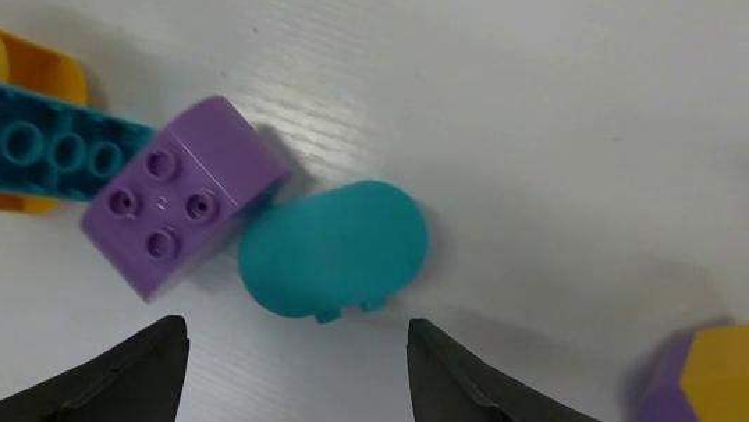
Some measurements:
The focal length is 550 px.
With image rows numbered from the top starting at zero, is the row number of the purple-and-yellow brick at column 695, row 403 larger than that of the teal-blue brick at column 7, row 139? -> yes
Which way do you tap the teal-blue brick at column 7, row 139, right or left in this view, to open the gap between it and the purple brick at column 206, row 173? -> left
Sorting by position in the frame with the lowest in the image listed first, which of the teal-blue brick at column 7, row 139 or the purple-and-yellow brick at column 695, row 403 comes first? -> the purple-and-yellow brick
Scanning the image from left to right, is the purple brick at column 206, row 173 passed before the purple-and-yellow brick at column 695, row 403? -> yes
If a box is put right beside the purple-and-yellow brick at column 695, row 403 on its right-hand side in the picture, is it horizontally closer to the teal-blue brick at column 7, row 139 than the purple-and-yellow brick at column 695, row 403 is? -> no
